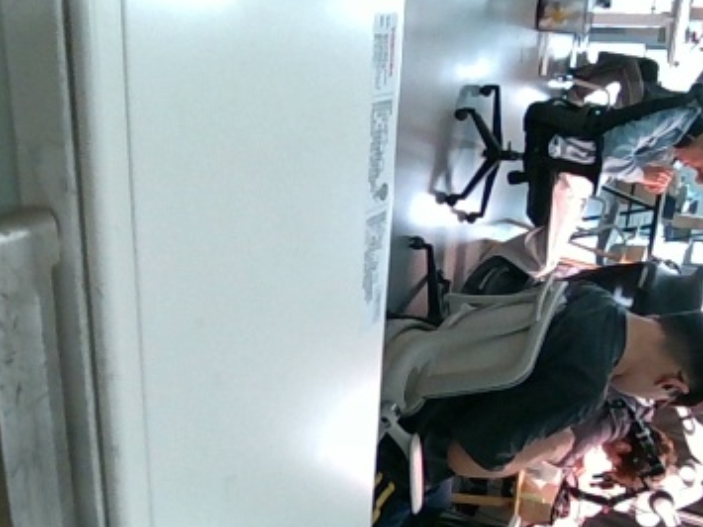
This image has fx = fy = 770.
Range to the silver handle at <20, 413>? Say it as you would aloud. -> twenty centimetres
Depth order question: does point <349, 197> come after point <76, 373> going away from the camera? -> yes
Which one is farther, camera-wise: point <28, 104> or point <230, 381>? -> point <230, 381>
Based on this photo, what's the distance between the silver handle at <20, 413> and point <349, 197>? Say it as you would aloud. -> eighteen centimetres
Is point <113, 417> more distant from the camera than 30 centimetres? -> no
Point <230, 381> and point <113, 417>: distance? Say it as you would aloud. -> six centimetres
